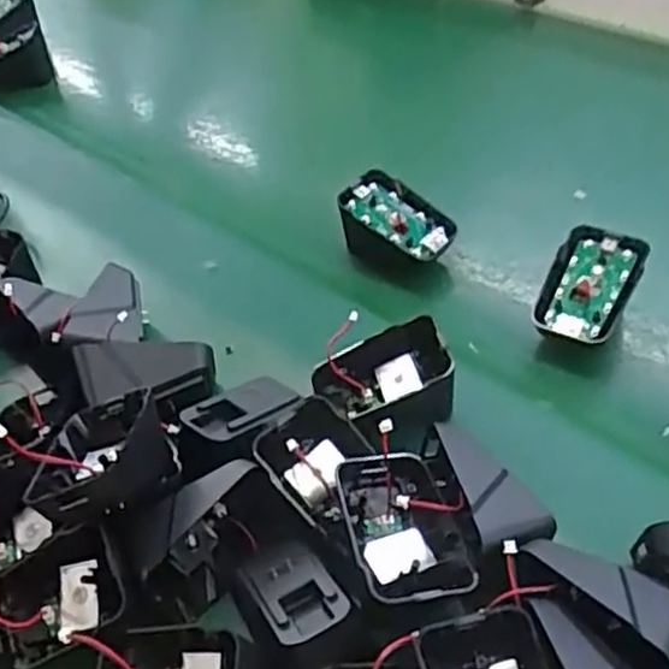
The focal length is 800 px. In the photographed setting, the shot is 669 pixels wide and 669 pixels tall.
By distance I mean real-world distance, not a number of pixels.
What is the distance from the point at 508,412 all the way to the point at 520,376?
0.03 metres

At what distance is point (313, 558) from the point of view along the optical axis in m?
0.32

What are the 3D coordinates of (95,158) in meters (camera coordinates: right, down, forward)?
(-0.184, -0.134, 0.627)

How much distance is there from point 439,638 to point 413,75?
2.842ft

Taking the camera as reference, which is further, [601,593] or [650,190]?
[650,190]

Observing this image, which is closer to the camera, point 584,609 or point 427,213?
point 584,609

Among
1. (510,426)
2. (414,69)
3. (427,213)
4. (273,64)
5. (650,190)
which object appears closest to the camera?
(510,426)

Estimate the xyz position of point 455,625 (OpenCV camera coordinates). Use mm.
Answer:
(44, 105, 280)

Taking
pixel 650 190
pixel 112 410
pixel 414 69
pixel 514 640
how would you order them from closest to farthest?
1. pixel 514 640
2. pixel 112 410
3. pixel 650 190
4. pixel 414 69

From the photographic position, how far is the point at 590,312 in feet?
1.39

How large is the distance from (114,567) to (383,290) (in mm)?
256

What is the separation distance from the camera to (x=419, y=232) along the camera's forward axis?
48.6 centimetres

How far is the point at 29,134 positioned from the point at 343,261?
0.32 meters

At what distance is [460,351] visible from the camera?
0.43 metres

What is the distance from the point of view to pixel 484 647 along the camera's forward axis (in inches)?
10.99

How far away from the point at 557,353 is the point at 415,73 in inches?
26.31

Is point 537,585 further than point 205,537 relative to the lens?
No

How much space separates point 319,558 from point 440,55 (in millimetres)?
782

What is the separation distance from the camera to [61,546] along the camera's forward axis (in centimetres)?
32.9

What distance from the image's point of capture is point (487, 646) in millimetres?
280

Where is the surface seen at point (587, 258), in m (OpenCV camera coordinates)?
(0.140, -0.041, 0.443)

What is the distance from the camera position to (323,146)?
131.0 centimetres

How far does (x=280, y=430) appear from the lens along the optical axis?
346 mm
